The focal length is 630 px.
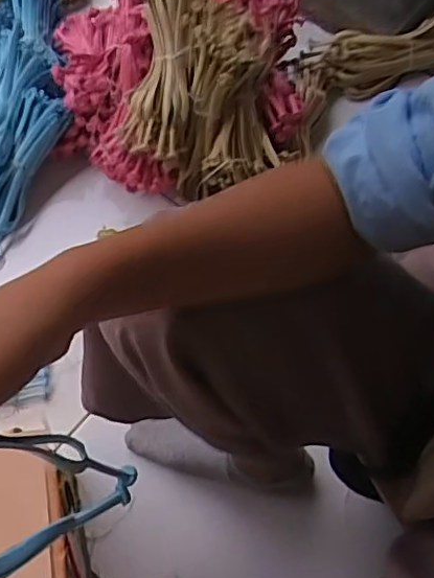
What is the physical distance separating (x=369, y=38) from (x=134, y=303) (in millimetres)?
688

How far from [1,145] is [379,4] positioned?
22.35 inches

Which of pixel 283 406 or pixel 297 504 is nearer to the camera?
pixel 283 406

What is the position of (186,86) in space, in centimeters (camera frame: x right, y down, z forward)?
(-3.5, -23.3, 72.9)

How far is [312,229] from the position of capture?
354 mm

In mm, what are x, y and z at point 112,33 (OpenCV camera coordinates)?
(-136, -330, 820)

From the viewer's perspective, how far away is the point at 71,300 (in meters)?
0.271

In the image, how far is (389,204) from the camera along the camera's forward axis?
0.340m

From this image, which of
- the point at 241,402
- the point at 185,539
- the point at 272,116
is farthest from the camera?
the point at 272,116

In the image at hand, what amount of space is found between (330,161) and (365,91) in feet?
1.911

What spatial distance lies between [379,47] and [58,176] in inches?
18.04

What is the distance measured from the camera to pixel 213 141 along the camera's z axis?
76.4 centimetres

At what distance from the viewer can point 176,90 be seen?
0.721m

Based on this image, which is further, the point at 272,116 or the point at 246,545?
the point at 272,116

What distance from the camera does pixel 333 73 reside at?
2.815ft

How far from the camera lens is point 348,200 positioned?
353 mm

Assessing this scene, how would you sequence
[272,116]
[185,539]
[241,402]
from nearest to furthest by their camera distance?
[241,402] < [185,539] < [272,116]

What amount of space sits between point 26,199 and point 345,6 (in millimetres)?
531

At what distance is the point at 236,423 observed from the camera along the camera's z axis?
1.364 ft

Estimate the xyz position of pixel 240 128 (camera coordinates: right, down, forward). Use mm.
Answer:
(27, -190, 754)

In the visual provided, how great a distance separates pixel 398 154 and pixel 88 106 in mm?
549

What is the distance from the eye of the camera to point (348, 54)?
2.802 feet

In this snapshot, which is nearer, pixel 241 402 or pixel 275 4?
pixel 241 402
